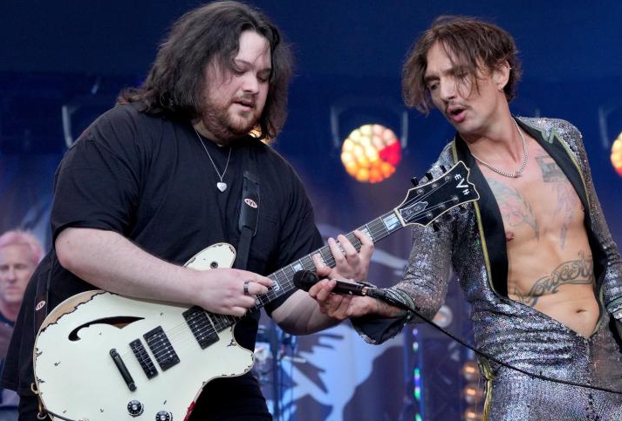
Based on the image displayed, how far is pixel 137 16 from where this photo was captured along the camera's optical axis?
24.5 feet

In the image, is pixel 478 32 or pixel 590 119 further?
pixel 590 119

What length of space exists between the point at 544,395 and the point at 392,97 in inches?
185

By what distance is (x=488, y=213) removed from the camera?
3.40m

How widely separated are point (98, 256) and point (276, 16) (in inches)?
192

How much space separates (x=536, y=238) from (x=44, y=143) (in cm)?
491

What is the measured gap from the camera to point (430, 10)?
7.55m

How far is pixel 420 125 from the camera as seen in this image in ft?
25.3

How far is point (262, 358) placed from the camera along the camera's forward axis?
21.9ft

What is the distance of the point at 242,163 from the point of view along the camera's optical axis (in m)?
3.43

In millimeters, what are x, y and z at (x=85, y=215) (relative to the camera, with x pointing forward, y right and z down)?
(3024, -691, 16)

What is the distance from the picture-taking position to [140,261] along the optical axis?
2.98 metres

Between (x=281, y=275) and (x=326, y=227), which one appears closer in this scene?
(x=281, y=275)

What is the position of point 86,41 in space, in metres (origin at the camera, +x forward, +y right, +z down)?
(7.43, -1.68, -1.27)

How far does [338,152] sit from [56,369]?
481 cm

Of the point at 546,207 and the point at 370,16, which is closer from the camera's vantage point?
the point at 546,207

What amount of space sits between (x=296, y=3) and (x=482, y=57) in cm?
419

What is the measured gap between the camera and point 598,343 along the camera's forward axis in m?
3.34

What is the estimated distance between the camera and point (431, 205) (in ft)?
11.1

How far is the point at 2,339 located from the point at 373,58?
134 inches

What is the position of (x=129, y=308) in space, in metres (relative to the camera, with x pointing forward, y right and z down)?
(3.06, -0.56, 0.30)
